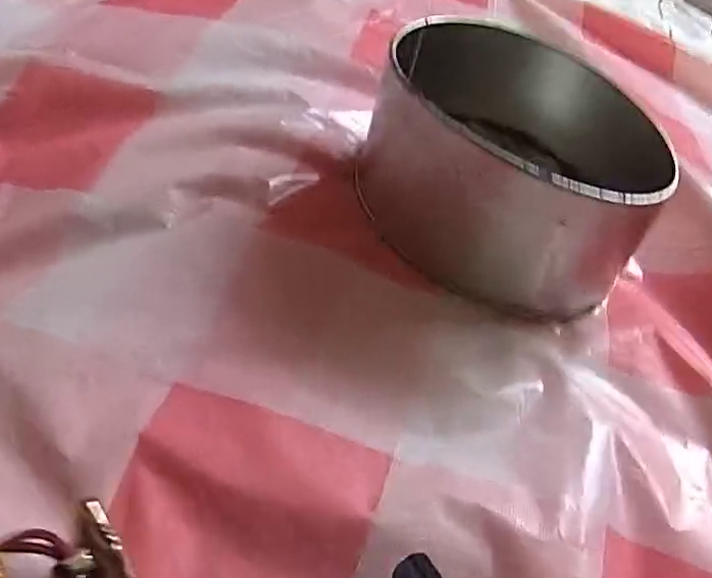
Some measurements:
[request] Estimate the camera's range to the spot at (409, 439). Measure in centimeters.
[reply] 14.8 centimeters
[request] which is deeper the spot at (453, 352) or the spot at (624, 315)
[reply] the spot at (624, 315)
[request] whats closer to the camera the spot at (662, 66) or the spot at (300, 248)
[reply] the spot at (300, 248)
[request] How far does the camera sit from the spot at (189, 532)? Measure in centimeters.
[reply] 12.6 centimeters
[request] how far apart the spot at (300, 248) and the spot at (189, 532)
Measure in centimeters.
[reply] 9.1 centimeters
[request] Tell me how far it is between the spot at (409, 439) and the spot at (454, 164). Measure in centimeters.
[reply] 7.2 centimeters
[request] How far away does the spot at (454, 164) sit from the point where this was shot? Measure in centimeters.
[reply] 16.5 centimeters
